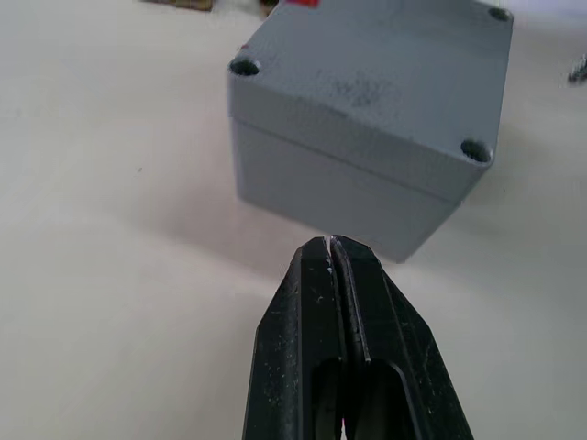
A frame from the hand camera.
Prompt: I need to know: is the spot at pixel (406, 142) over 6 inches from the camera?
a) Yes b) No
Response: b)

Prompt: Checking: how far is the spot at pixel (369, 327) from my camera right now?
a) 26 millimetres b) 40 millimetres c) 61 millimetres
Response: c)

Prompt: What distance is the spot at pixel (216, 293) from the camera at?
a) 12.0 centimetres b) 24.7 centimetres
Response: a)

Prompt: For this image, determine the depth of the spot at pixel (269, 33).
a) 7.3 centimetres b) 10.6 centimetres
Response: b)

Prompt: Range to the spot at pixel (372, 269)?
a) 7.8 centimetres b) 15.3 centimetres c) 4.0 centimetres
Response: a)

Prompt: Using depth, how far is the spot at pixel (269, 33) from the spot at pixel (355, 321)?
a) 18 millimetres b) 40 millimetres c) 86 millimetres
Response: c)

